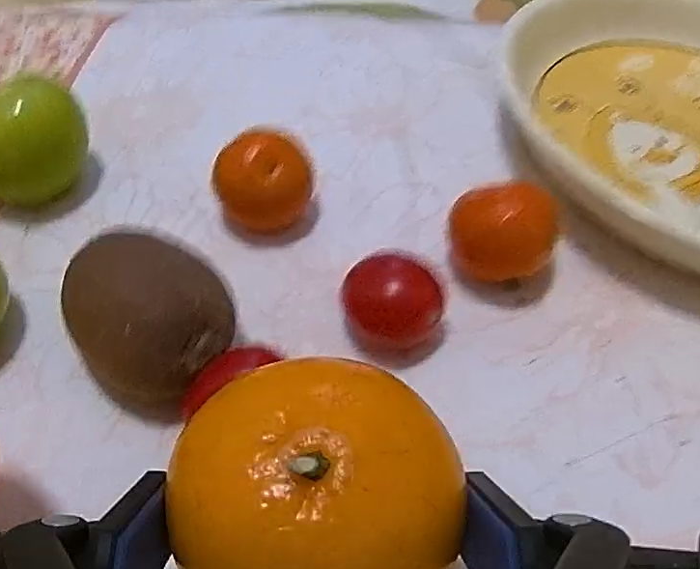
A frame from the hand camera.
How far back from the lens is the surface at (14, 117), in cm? Approximately 25.5 cm.
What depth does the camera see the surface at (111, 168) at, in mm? Approximately 297 mm.
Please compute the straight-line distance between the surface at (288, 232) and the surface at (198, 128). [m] Approximately 0.079 m.
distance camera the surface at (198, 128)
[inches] Approximately 12.3 in.
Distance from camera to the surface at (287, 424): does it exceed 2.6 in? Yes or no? Yes.
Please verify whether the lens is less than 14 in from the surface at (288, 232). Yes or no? Yes.
